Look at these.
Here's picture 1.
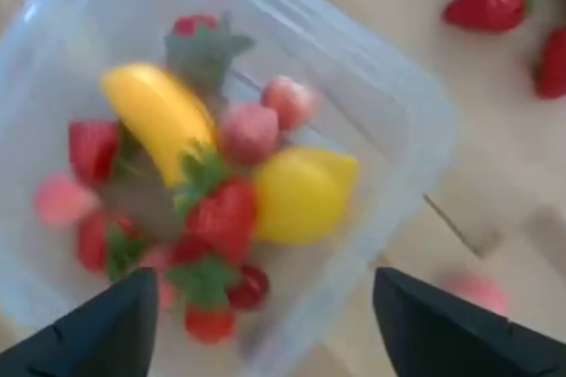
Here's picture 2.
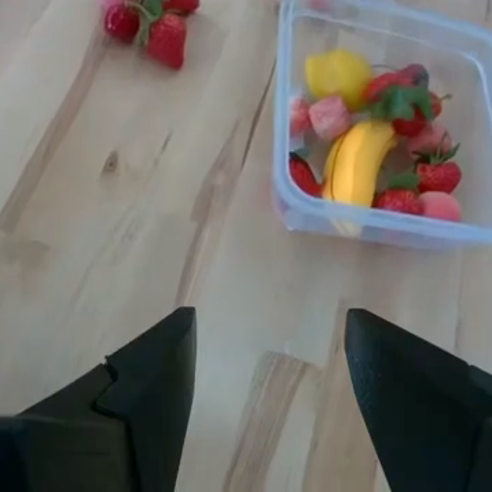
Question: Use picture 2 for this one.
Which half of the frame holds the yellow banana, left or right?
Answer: Right.

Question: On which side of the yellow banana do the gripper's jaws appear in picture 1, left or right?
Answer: Right.

